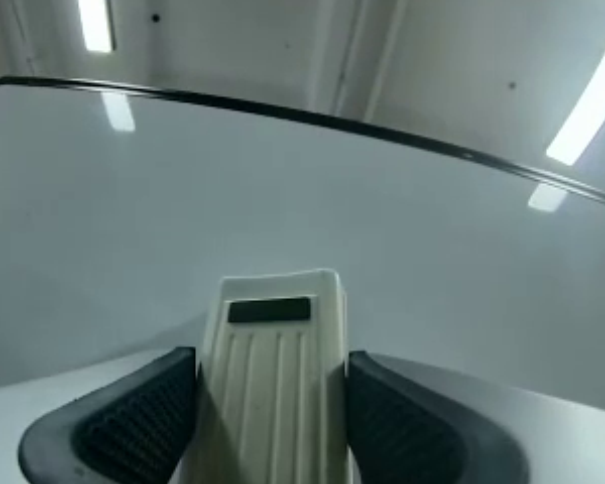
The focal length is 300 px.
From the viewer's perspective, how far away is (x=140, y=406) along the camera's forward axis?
71 mm

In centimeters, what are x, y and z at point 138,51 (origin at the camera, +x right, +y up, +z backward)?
(-119.8, 136.6, -176.9)

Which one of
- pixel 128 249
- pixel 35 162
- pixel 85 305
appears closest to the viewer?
pixel 85 305

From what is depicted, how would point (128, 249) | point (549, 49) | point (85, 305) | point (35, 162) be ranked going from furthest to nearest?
point (549, 49)
point (35, 162)
point (128, 249)
point (85, 305)

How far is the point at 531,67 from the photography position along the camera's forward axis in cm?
153.7

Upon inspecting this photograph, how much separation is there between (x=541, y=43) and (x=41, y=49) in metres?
3.672

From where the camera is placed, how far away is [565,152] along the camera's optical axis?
1.180 m

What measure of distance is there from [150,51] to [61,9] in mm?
809

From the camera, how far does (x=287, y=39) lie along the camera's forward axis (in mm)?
1633

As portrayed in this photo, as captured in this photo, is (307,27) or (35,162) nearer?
(35,162)

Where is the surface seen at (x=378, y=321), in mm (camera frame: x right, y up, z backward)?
(37, -39, -147)

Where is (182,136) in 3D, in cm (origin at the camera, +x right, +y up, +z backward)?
(-9.6, 8.3, -22.2)

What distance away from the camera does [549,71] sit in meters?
1.523

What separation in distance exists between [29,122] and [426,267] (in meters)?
0.358

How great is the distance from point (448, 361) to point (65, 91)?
41.3 cm

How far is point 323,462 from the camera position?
8.8 cm

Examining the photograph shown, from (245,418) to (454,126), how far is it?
234.5 cm

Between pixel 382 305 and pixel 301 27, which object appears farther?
pixel 301 27

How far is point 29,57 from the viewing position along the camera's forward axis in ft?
5.483

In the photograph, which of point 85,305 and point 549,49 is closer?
point 85,305

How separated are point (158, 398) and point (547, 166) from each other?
2.844 meters

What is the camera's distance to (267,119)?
0.251 metres

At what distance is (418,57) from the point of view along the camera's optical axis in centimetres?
164.5
